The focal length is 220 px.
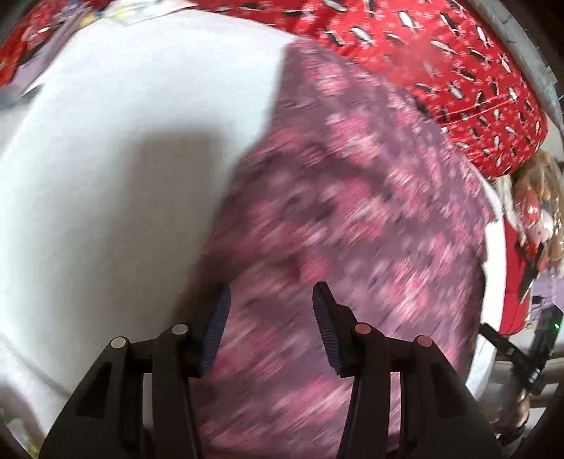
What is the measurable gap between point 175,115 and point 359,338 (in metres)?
0.245

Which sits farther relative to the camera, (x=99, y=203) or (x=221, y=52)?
(x=221, y=52)

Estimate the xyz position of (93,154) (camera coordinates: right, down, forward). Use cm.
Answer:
(-19.0, -8.0, 16.1)

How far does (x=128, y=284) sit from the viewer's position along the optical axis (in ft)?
0.492

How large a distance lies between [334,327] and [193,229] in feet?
0.445

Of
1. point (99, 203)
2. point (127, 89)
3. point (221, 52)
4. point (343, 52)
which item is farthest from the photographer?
point (343, 52)

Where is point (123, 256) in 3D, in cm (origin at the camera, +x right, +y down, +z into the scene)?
(-12.8, 2.2, 15.3)

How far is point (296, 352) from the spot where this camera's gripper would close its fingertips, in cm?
6.3

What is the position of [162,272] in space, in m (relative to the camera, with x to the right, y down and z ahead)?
(-0.091, 0.034, 0.160)

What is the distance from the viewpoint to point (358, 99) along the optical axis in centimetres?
23.8

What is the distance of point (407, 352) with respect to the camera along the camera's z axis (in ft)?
0.211

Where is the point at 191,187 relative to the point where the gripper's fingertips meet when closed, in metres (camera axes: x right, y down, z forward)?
(-0.072, -0.072, 0.050)

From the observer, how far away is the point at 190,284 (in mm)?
163

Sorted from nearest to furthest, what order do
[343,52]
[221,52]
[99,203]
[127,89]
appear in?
[99,203], [127,89], [221,52], [343,52]

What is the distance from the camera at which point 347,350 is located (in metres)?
0.070

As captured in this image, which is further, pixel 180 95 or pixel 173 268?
pixel 180 95

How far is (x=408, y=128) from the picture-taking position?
253mm

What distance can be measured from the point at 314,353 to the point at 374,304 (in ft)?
0.216

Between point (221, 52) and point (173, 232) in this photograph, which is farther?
point (221, 52)

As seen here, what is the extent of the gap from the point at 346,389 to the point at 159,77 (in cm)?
39.9

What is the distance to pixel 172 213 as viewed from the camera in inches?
6.76

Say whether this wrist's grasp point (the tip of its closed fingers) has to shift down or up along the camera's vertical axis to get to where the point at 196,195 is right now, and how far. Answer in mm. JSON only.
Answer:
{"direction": "up", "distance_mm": 65}

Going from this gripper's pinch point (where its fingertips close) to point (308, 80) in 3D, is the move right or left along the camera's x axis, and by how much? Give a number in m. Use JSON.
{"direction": "right", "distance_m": 0.045}

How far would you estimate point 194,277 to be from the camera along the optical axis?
0.536ft

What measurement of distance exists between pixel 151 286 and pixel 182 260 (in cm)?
3.6

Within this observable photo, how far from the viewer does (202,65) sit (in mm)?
215

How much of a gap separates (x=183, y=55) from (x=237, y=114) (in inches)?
5.98
